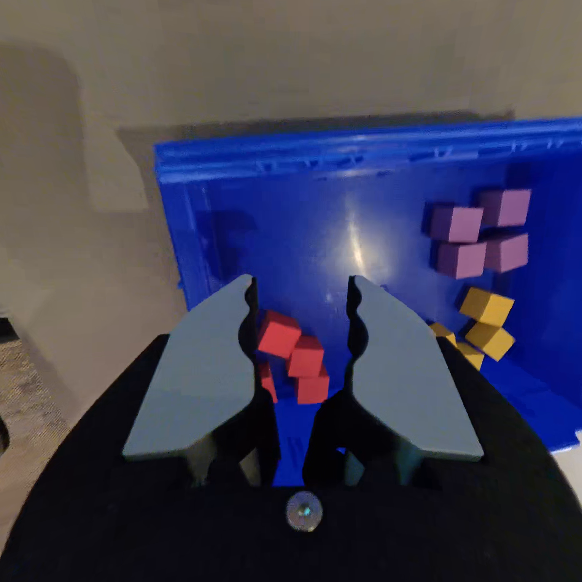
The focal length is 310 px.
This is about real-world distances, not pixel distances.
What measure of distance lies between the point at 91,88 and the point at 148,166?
4.9cm

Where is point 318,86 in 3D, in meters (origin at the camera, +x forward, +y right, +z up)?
(0.212, 0.020, 0.137)

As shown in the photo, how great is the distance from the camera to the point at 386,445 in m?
0.065

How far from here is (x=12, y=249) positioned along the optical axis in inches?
8.35

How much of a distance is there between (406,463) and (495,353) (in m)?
0.262

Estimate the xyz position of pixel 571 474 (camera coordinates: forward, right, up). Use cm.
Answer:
(38.4, 37.6, -24.6)

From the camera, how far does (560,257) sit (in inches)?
9.15

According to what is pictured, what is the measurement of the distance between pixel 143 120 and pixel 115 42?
41mm

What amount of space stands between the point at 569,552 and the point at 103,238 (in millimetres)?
256

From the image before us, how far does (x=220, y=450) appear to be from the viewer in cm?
6.6

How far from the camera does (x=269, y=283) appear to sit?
244 millimetres

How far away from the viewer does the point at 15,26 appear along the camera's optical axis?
0.595ft

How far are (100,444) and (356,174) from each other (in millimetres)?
222

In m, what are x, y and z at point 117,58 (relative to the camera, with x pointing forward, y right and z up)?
(0.192, -0.102, 0.137)

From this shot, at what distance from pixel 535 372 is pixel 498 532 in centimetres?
29.5

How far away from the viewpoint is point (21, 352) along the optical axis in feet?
3.085

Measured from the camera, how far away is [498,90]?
0.230 metres

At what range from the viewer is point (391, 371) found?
3.14 inches
